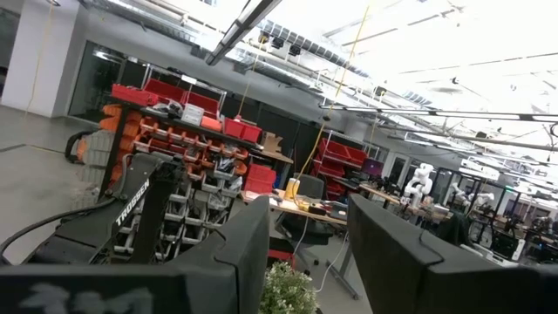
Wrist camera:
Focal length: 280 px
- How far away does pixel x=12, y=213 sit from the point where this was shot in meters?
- 2.37 meters.
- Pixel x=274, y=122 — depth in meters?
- 5.39 meters.
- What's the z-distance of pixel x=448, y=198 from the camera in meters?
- 4.91 meters.
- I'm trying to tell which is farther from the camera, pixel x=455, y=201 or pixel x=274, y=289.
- Pixel x=455, y=201.
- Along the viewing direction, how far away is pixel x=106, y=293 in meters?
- 0.03 meters.
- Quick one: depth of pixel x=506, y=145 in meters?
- 4.72 meters.
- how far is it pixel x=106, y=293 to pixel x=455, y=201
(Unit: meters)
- 5.79 meters.
